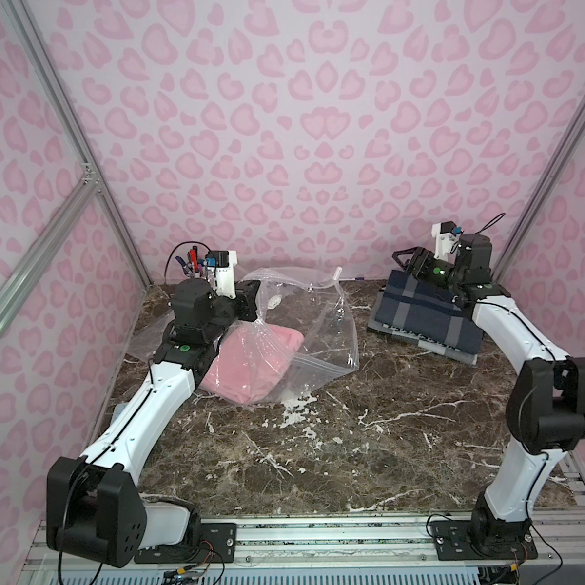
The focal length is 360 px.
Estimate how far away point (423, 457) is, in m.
0.866
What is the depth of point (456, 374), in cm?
100.8
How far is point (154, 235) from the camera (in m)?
1.132
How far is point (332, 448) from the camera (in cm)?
87.8
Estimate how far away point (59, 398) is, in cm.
85.2
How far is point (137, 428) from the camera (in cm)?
46.9
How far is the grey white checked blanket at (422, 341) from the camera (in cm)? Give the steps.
Endpoints: (368, 321), (477, 361)
Actual span ~ 31.5 cm
Span in pixels = sqrt((477 - 368)**2 + (361 - 321)**2) = 116 px
Depth = focal length * actual span / span in pixels = 360 * 31.5 / 116 = 97.8 cm
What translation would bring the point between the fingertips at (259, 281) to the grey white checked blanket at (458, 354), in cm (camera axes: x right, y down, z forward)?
53.0, 18.6, 23.4
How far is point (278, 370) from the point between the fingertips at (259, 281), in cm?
19.6
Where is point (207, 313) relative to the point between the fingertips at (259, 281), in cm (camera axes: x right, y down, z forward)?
-6.6, 6.9, -17.2
